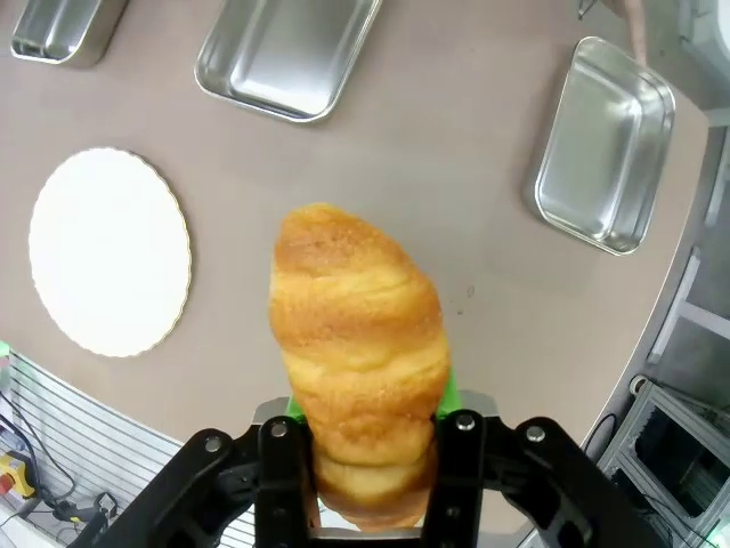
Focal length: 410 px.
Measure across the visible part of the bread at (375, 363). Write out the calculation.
Real size ≈ 4.3 cm
Endpoints: (290, 381), (448, 348)
Apparent size = √((448 − 290)² + (381 − 348)²) = 161 px
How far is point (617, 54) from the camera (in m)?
0.284
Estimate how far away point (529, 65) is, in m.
0.334
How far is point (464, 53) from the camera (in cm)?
33.6
